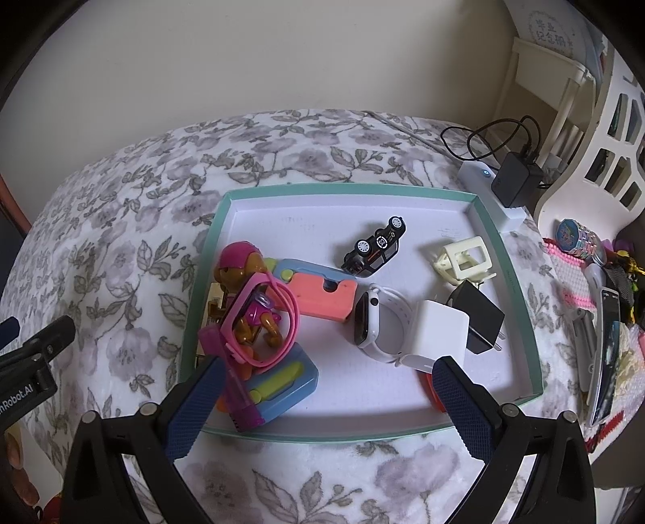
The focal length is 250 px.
Input: If the image were flipped left-to-right, on which side of the white charger would the coral block at pixel 323,294 be, left or right?
Output: right
Input: With x growing to the right, is centre_x minus the black plug's x less than zero?
Output: yes
Input: A crop window starts centred on the image; to move it farther from the black adapter, should it slide right or left?
Output: left
Input: Tap the white smartwatch on its left side, camera view. Does the white smartwatch end up farther or closer, relative to the black adapter?
Output: closer
Input: In image coordinates where x increases rightward, what sign, positive or negative, does the horizontal displacement from the coral block at pixel 323,294 to the white charger have?
Output: positive
